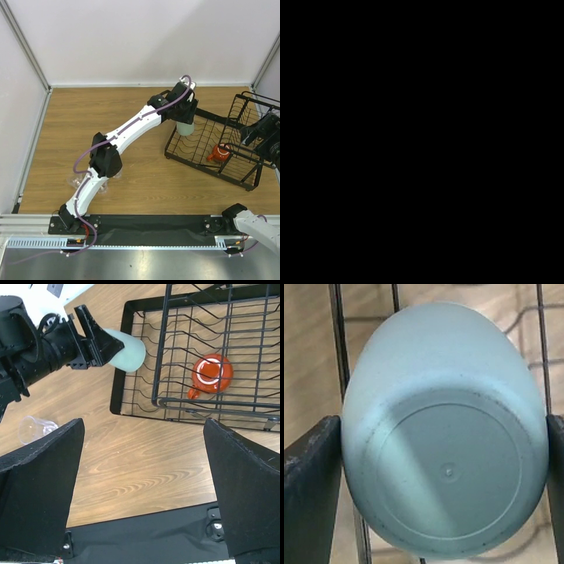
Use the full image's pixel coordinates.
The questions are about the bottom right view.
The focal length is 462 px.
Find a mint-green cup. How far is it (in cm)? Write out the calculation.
Pixel: (446, 428)
Opposite edges: (341, 435), (546, 427)
Size in pixels = √((546 - 341)² + (435 - 427)²) = 205 px
Real size ≈ 5.4 cm
Distance = focal length × real size / size in pixels = 462 × 5.4 / 205 = 12.2 cm
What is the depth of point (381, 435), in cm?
11.3
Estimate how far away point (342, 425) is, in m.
0.127
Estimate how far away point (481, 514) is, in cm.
12.0
